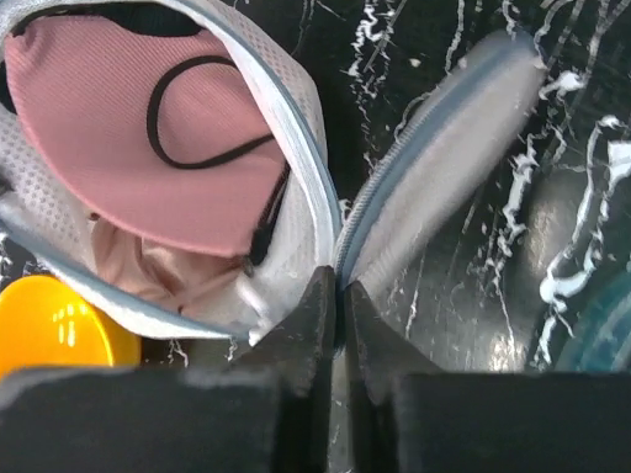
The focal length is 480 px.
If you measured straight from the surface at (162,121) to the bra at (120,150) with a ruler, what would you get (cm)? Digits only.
2.5
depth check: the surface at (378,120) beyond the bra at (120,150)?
yes
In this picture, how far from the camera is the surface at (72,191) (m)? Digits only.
0.216
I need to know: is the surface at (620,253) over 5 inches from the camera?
yes
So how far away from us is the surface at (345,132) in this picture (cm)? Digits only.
29.3
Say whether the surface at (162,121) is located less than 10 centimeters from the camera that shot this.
no
